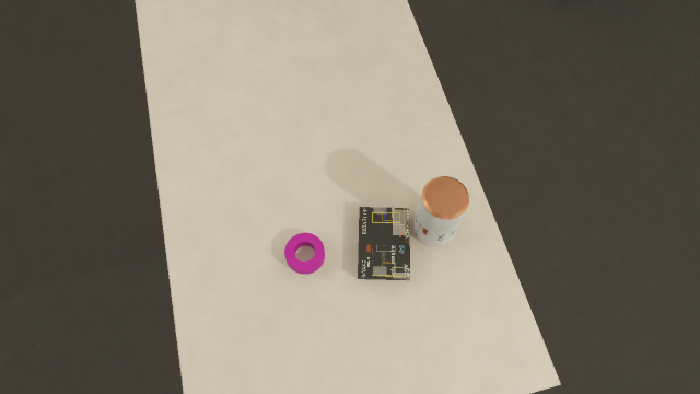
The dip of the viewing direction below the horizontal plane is 65°.
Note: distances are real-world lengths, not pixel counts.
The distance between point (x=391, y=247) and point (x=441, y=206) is 4.8 in.
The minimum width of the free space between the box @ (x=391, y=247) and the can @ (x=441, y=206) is 0.3 in.
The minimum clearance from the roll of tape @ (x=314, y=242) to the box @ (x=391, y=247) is 2.0 in.
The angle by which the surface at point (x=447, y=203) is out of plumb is 90°.
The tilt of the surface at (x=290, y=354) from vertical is 90°.
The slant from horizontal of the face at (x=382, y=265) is 0°.
